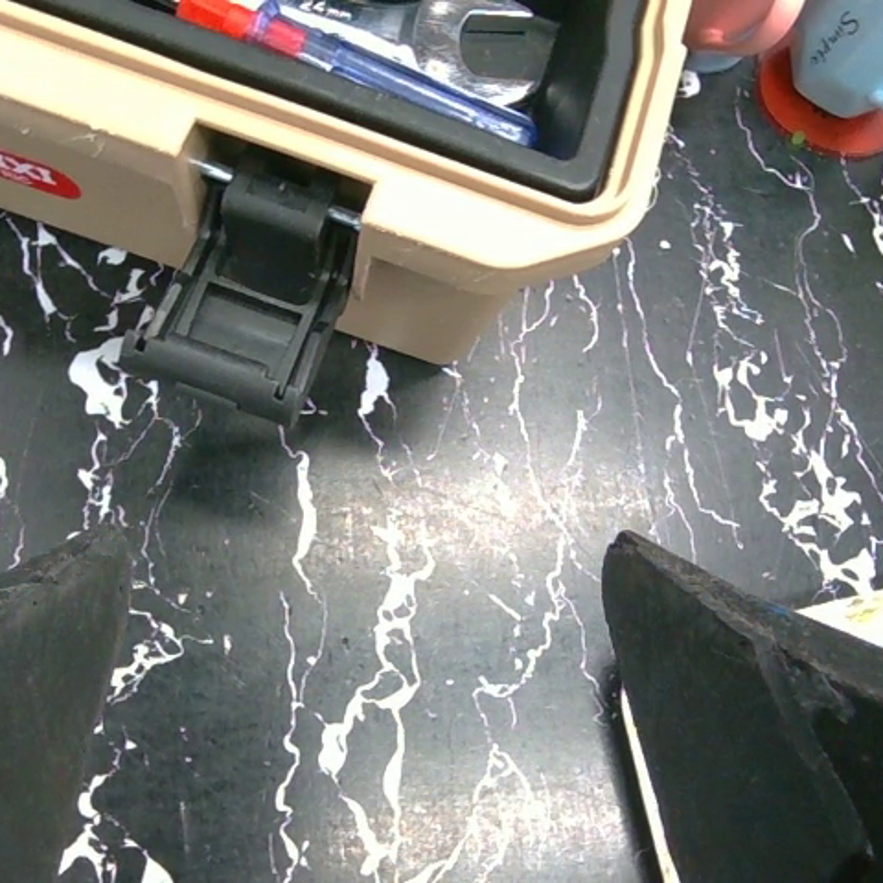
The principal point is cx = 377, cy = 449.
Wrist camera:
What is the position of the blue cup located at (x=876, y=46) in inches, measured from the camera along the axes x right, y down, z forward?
9.2, -7.4, 14.5

